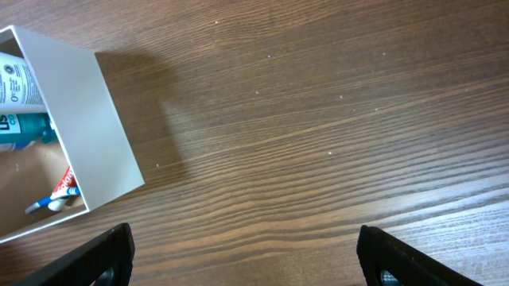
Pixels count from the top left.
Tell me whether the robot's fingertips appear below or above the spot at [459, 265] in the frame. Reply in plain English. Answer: In the frame, the robot's fingertips are above the spot at [459, 265].
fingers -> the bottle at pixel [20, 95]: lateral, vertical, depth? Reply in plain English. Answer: I'd say 21.4 cm left, 1.2 cm up and 15.8 cm forward.
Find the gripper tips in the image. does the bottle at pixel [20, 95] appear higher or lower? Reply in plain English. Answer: The bottle at pixel [20, 95] is higher in the image.
